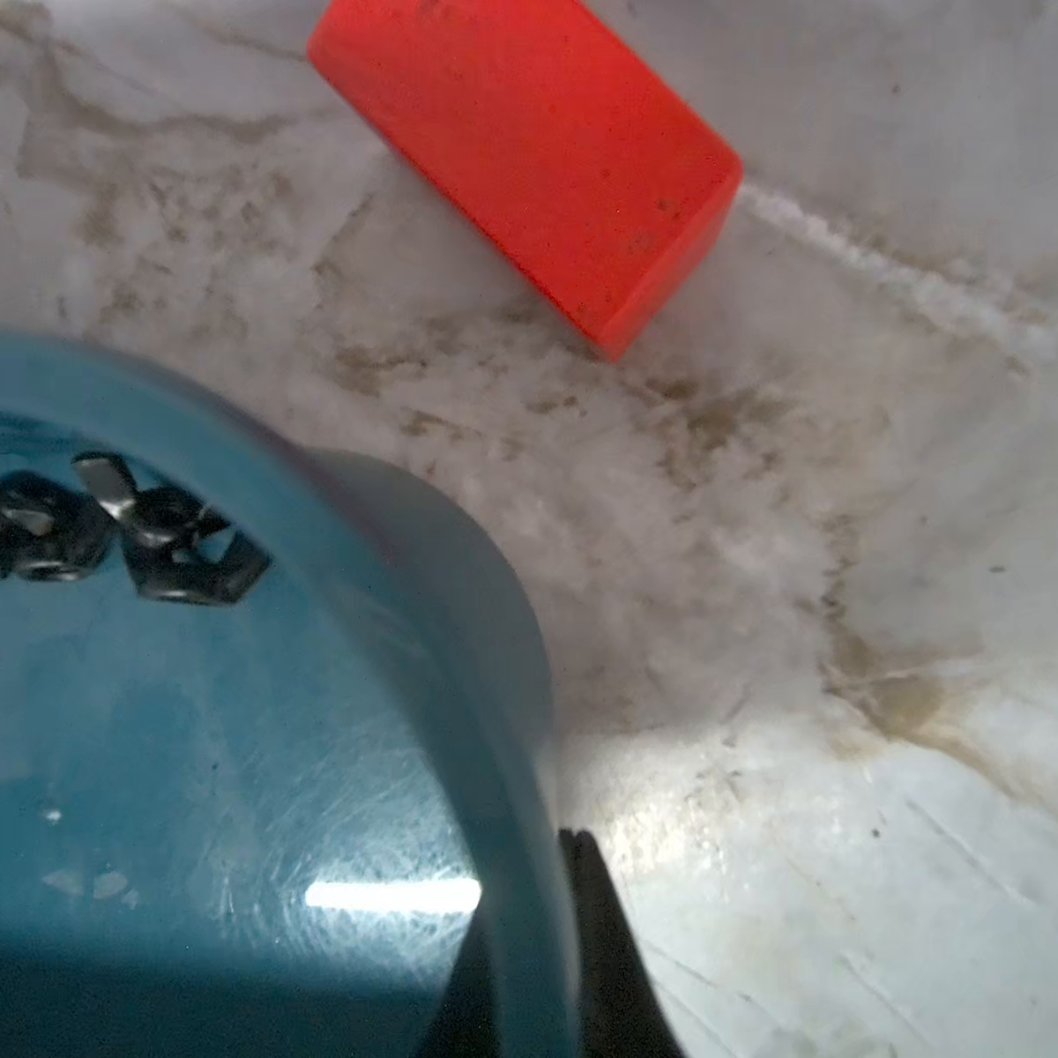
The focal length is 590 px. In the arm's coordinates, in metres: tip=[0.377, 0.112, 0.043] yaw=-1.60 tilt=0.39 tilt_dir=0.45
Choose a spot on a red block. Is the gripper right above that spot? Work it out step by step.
Red block: at (506, 93)
Where the gripper would land: (578, 773)
Gap right in the image: about -0.005 m
Gap up in the image: about 0.105 m
Image right, in the arm's axes = (cos(yaw), sin(yaw)) = (cos(-1.60), sin(-1.60)) = (-0.029, -1.000)
Image up, in the arm's axes = (-sin(yaw), cos(yaw)) = (1.000, -0.029)
Move = gap right * image right + gap up * image up = -0.005 * (-0.029, -1.000) + 0.105 * (1.000, -0.029) = (0.105, 0.002) m
Goal = tip + move = (0.377, 0.112) + (0.105, 0.002) = (0.482, 0.114) m
Distance to move = sqrt(0.105^2 + 0.002^2) = 0.105 m
Lined up (within 0.02 m)? 0.105 >= 0.02, so no
